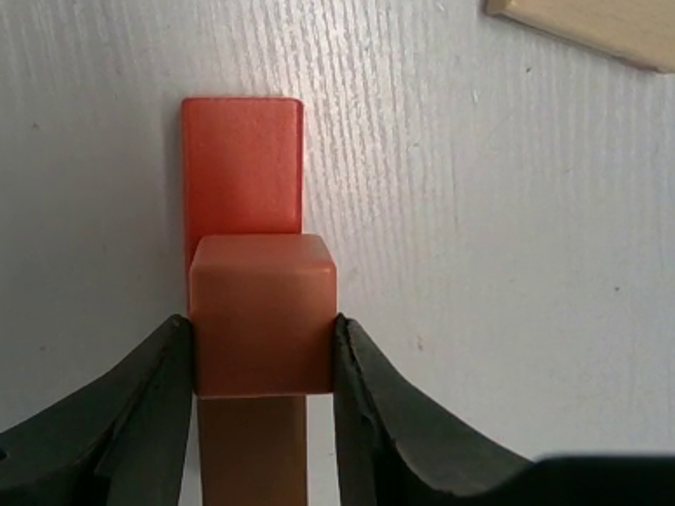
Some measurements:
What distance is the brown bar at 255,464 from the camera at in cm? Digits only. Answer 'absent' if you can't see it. 18.7
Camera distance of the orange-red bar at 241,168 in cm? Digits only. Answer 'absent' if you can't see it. 16.8
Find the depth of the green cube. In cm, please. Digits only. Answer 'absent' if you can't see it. absent
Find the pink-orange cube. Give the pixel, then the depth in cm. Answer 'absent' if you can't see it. 262,313, 14.2 centimeters
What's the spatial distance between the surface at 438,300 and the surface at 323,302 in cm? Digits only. 8.2
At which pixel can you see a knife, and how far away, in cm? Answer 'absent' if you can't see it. absent
